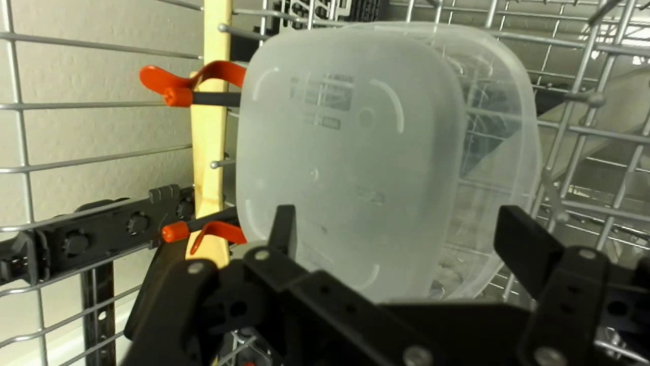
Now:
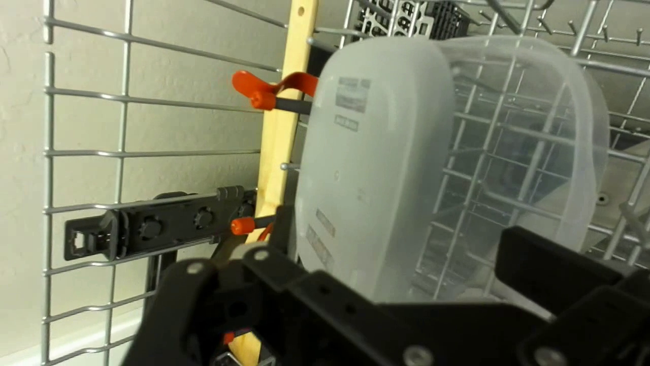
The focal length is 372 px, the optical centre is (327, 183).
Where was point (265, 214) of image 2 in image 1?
[205, 212]
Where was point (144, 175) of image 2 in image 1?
[65, 185]
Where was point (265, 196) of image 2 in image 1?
[203, 192]
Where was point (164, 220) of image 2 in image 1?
[91, 232]
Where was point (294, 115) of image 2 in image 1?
[221, 107]
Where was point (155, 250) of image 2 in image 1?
[86, 266]
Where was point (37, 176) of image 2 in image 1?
out of view
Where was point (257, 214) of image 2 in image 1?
[197, 213]
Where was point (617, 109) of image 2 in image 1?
[530, 67]
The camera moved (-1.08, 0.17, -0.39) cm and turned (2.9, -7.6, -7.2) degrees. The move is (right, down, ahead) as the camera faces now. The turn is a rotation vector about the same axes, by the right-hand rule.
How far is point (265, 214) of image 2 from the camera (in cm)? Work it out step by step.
Same point in image 1: (205, 212)
Lens distortion: small
Without the rotation = (205, 212) rotated by (-2.9, 7.6, 7.2) degrees = (253, 218)
Parallax in x = 253 - 265 = -12 px
Pixels from centre = 253 - 327 = -74 px
Depth = (focal length · move right - pixels from centre · move ahead) / parallax = (372 · (-1.08) - (-74) · (-0.39)) / (-12) = (-401.76 - 28.86) / (-12) = -430.62 / (-12) = 35.9 cm
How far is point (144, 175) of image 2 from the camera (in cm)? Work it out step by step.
Same point in image 1: (65, 185)
Lens distortion: small
Without the rotation = (65, 185) rotated by (-2.9, 7.6, 7.2) degrees = (133, 176)
Parallax in x = 133 - 144 = -11 px
Pixels from centre = 133 - 327 = -194 px
Depth = (focal length · move right - pixels from centre · move ahead) / parallax = (372 · (-1.08) - (-194) · (-0.39)) / (-11) = (-401.76 - 75.66) / (-11) = -477.42 / (-11) = 43.4 cm
